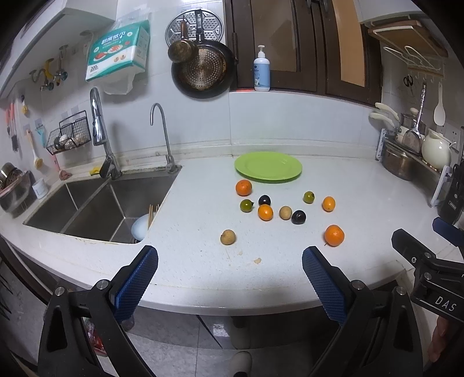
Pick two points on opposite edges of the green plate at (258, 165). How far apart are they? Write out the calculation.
Actual size ≈ 21.7 cm
Edges: (234, 166), (302, 166)
Size in the image = 302 − 234 = 68 px
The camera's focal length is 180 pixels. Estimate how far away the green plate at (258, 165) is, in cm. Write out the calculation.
Distance = focal length × actual size ÷ size in the image = 180 × 21.7 ÷ 68 = 57.4 cm
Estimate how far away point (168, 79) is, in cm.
51.6
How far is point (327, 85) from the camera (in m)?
0.556
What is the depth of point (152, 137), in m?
0.643
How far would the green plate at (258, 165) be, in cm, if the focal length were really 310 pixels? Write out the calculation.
Distance = focal length × actual size ÷ size in the image = 310 × 21.7 ÷ 68 = 98.9 cm
